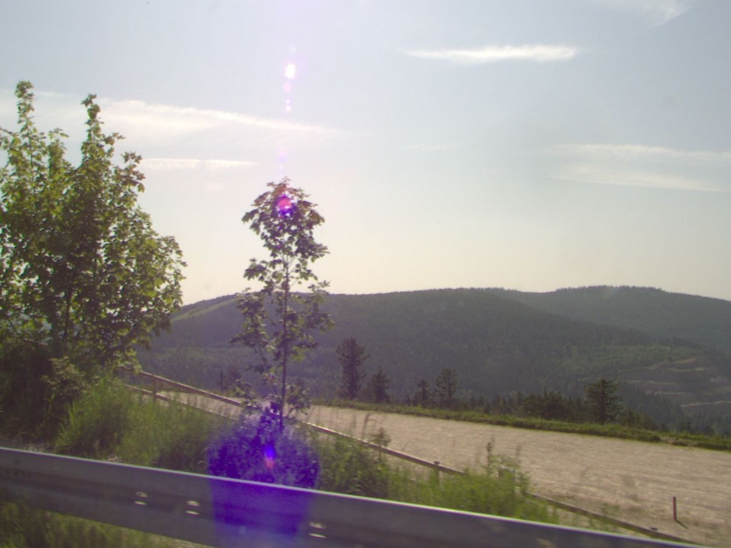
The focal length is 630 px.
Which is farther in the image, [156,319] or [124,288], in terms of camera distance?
[156,319]

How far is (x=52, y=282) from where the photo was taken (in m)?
8.04

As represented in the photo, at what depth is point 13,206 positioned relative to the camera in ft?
28.3

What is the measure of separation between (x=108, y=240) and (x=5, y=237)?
156 cm

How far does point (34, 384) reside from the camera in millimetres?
7276

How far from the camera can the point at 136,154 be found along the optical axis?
32.3 ft

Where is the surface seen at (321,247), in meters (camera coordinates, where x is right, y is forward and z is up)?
(-0.60, 8.24, 0.34)

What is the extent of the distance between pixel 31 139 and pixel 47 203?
2.03 m

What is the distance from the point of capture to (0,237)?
877 centimetres

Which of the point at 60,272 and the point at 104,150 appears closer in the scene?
the point at 60,272

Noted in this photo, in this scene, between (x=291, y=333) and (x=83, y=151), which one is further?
(x=83, y=151)

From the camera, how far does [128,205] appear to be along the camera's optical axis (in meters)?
9.68

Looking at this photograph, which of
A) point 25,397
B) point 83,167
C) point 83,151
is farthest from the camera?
point 83,151

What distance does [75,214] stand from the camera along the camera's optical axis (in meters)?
9.74

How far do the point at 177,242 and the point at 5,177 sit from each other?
3.00 m

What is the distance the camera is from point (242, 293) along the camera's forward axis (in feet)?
30.2

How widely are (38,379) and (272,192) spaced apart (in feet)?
12.9

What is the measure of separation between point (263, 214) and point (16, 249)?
3302 mm

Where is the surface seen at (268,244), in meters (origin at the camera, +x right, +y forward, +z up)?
(-1.40, 8.84, 0.40)

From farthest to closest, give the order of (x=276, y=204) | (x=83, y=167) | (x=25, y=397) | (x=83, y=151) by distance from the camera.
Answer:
(x=83, y=151) → (x=83, y=167) → (x=276, y=204) → (x=25, y=397)

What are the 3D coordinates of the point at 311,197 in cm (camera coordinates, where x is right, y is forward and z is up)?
(-77, 857, 101)

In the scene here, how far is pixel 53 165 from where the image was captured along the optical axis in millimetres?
8726

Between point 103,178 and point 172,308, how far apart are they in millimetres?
2484
